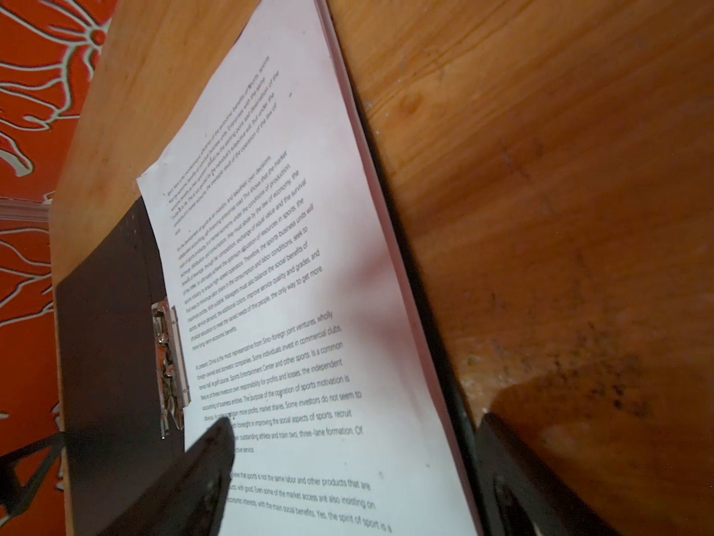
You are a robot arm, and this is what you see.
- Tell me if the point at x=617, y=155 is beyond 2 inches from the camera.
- yes
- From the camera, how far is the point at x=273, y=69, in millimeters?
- about 157 millimeters
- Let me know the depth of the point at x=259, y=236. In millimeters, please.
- about 166 millimeters
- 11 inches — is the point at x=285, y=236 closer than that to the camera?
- yes
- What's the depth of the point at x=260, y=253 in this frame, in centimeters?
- about 16.6 centimeters
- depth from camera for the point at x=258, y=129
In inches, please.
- about 6.5 inches
